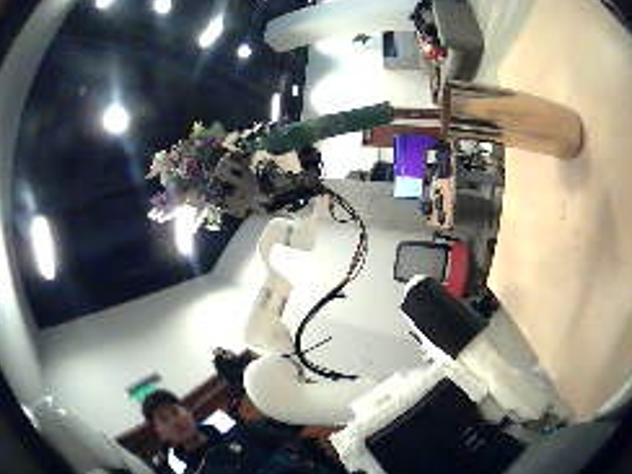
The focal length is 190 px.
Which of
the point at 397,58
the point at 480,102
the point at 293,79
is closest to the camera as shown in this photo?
the point at 480,102

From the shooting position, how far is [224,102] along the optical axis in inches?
108.35

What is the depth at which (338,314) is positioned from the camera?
2207 mm

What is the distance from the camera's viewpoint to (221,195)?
25.7 centimetres

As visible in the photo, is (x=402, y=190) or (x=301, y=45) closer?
(x=402, y=190)

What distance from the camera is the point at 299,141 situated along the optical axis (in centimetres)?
27.1

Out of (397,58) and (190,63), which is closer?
(190,63)

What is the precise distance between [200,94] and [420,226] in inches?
150.95

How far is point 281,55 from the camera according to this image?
3296mm

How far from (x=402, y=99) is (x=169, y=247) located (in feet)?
17.124

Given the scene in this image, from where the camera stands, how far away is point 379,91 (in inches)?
134.93

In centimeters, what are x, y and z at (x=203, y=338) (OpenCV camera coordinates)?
(-122.9, 112.7, 186.5)

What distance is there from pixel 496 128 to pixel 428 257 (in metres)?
1.863

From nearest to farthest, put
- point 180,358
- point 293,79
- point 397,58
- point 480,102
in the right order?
point 480,102
point 180,358
point 397,58
point 293,79

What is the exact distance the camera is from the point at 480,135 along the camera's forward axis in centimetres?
22.8

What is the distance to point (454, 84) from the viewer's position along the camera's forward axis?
0.688 feet

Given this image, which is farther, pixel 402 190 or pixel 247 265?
pixel 247 265

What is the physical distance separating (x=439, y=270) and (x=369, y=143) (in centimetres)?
324.1

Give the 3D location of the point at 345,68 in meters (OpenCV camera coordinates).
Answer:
(0.660, -3.886, 3.525)

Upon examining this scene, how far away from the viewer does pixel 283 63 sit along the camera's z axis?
3.430 metres

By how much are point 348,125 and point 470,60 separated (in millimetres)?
3200

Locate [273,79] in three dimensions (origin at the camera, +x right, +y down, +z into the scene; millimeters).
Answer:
(-972, -3371, 3376)

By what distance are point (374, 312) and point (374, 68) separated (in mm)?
4778
